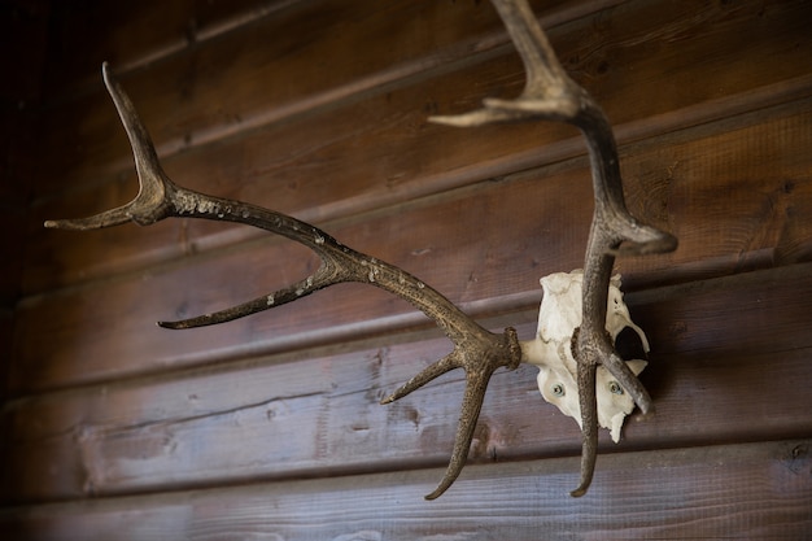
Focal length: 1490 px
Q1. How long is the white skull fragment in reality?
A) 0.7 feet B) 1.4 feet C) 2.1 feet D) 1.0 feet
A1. A) 0.7 feet

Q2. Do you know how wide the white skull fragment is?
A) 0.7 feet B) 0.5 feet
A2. B) 0.5 feet

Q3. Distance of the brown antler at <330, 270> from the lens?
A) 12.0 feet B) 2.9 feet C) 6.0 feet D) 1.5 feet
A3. C) 6.0 feet

